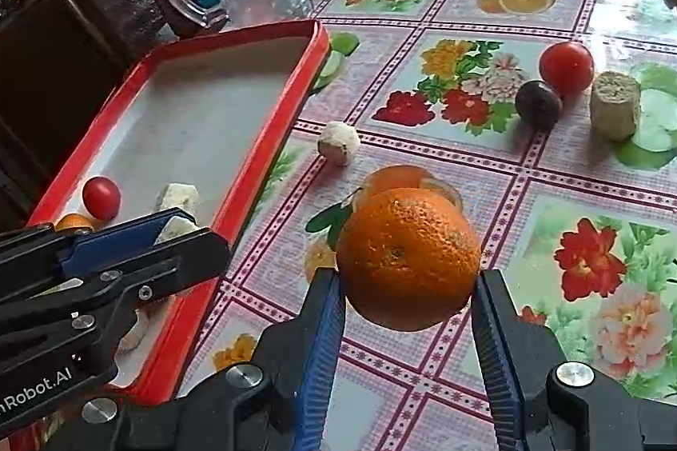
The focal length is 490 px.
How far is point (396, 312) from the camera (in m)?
0.112
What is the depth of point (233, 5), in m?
0.420
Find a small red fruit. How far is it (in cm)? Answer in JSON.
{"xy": [567, 65], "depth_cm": 26.6}
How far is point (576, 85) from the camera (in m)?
0.268
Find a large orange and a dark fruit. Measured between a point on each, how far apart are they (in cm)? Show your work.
Large orange: pixel (407, 249), depth ≈ 11.1 cm
Dark fruit: pixel (540, 108), depth ≈ 26.1 cm
Difference in the image plane ≈ 8.8 cm
Depth difference = 26.1 - 11.1 = 15.0 cm
Total distance = sqrt(difference in the image plane^2 + depth difference^2) = sqrt(8.8^2 + 15.0^2) = 17.4 cm
